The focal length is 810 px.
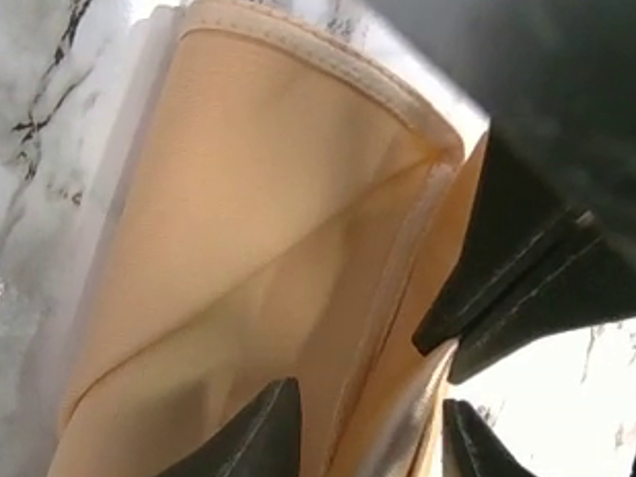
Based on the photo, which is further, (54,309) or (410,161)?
(410,161)

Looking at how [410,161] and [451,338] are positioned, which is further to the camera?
[410,161]

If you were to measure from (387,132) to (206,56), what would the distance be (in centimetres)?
4.3

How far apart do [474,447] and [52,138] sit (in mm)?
95

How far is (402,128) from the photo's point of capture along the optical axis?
18.3cm

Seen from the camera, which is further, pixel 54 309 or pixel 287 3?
pixel 287 3

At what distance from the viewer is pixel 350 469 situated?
0.555ft

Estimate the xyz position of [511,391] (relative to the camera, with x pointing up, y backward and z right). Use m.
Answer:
(-0.050, -0.257, 0.064)

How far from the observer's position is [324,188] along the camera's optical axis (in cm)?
17.5

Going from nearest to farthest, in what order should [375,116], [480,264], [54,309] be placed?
[480,264]
[54,309]
[375,116]

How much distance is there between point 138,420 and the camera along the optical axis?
0.15m

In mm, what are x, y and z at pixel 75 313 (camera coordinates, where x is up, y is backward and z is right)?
(-14, -154, -45)

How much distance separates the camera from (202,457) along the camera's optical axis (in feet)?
0.35

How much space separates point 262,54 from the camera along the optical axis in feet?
0.53

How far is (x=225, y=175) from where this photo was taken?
6.31 inches

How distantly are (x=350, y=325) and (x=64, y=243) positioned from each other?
2.57 inches

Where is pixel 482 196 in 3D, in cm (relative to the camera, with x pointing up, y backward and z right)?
(0.6, -12.1, 2.5)

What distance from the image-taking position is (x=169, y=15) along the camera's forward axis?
0.17 m

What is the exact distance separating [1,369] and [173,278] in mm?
34

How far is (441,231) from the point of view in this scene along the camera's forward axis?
0.19 meters

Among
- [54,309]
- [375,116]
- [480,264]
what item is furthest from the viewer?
[375,116]

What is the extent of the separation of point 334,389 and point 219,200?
53 millimetres

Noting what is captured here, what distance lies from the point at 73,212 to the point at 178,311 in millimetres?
26
